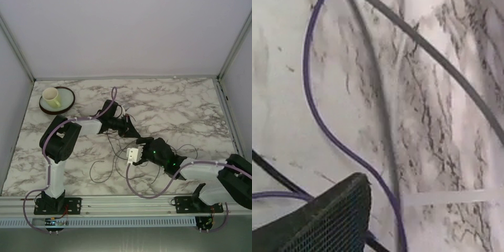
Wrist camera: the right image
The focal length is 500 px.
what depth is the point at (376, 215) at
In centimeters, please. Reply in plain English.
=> The camera is separated from the point at (376, 215) by 20.9 centimeters.
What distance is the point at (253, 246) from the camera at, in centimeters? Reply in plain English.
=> In this image, the depth of the point at (253, 246) is roughly 9.7 centimeters.
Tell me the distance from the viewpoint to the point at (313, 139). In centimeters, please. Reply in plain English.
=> Relative to the camera, the point at (313, 139) sits at a depth of 19.6 centimeters.
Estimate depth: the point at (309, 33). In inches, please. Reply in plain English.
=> From the lens, the point at (309, 33) is about 7.8 inches away.
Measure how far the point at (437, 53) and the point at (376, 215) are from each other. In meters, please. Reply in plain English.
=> The straight-line distance between the point at (437, 53) and the point at (376, 215) is 0.076 meters.
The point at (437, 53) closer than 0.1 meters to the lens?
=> Nope
